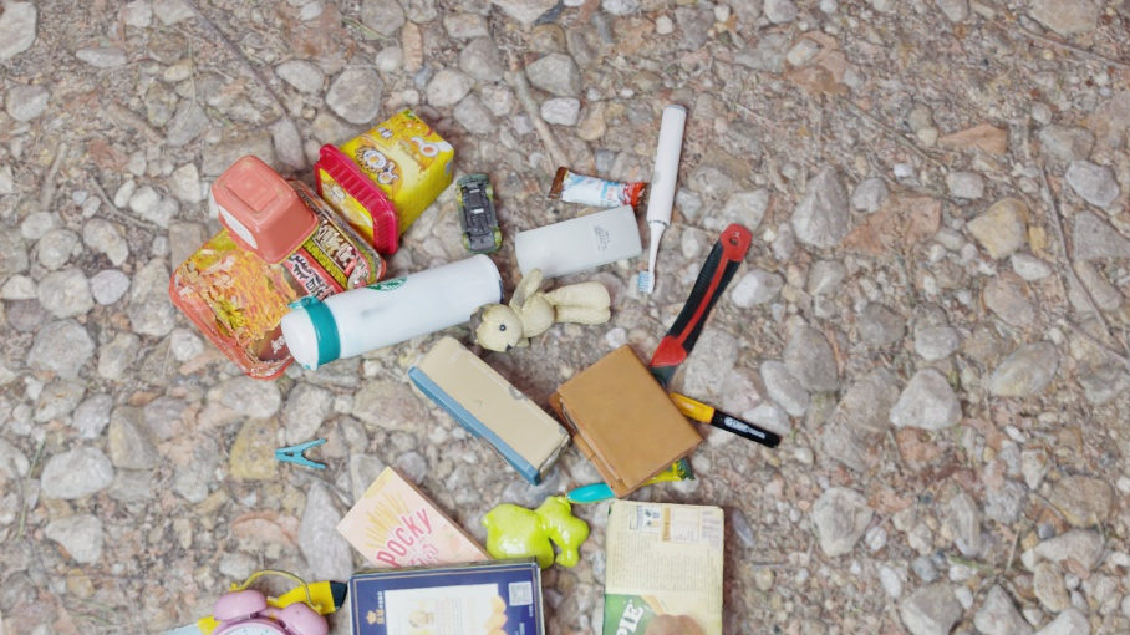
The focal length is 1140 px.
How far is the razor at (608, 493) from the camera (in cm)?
116.2
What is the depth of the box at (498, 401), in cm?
116.0
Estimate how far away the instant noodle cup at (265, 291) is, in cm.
120.8
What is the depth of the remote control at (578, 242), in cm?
123.5
